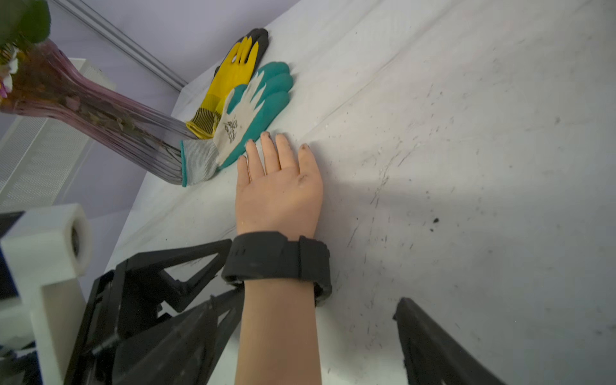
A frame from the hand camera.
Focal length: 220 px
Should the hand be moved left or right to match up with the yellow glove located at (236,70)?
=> left
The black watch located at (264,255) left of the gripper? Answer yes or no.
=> Yes.
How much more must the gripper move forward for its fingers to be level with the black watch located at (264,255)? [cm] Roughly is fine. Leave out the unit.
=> 5
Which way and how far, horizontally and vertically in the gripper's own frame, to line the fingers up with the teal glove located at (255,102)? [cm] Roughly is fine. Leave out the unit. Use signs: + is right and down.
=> [-7, -5]
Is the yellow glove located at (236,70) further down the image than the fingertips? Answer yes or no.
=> No.
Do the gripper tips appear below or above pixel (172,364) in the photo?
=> Above.
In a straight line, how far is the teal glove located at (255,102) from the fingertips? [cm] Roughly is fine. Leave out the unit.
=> 27
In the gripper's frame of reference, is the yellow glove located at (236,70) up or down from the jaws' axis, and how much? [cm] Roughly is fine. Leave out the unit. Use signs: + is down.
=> -9
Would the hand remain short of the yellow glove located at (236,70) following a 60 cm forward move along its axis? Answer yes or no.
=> No.
